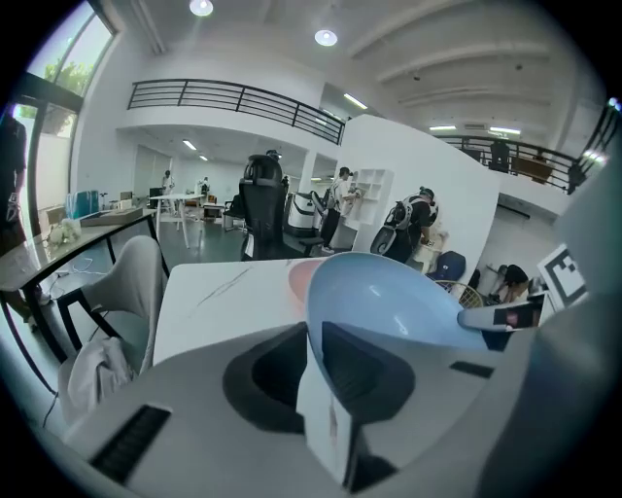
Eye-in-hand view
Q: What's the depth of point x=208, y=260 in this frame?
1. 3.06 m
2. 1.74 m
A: 2.
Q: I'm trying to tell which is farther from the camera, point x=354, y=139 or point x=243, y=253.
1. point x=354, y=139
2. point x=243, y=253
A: 1.
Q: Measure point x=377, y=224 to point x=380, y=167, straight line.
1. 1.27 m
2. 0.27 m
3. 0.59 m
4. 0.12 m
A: 1.
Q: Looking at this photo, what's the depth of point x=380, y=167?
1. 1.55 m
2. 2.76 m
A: 2.
